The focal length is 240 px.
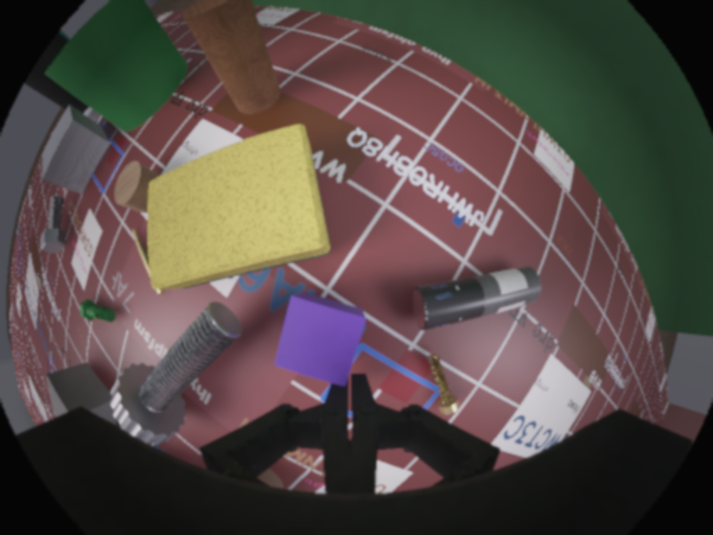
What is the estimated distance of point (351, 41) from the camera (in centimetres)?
12.5

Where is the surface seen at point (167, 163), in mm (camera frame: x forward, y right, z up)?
(115, -130, 72)

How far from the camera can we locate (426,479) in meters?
0.111

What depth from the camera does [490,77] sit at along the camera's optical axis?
0.931ft

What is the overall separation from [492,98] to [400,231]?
0.138 m

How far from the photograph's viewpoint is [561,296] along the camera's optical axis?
12.1cm

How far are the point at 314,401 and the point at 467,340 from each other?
90mm

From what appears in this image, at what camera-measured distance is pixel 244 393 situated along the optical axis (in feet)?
0.363

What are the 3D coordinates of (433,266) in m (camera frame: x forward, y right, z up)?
(0.118, 0.040, 0.000)

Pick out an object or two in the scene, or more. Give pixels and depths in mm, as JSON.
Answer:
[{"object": "sponge", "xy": [236, 212], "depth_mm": 85}, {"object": "battery", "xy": [474, 297], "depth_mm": 97}, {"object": "cylinder", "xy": [134, 187], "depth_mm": 90}, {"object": "cube", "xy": [320, 337], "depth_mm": 85}, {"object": "bolt", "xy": [447, 401], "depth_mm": 106}]

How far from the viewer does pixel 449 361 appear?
0.116 meters

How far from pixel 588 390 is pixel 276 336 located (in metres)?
0.265

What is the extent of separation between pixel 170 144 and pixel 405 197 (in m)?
0.168

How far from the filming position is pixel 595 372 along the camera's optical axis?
120 millimetres

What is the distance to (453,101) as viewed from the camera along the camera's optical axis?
0.125 meters
